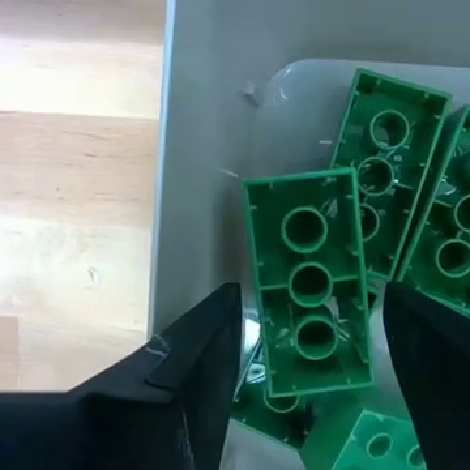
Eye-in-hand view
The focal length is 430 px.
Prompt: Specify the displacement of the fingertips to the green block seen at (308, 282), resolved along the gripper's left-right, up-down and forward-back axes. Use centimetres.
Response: It needs 0.4 cm to the left, 0.8 cm up and 0.4 cm back.

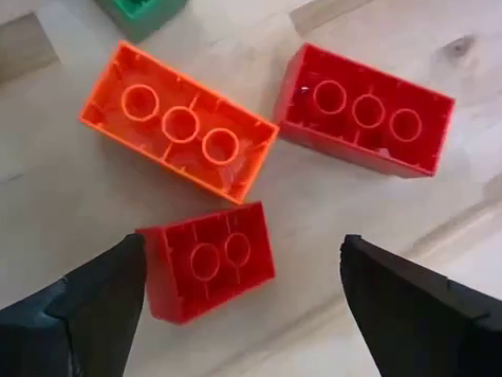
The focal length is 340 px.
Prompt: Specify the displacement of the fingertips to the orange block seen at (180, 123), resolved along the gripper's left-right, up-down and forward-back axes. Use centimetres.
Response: It needs 2.2 cm to the left, 3.6 cm up and 2.7 cm forward.

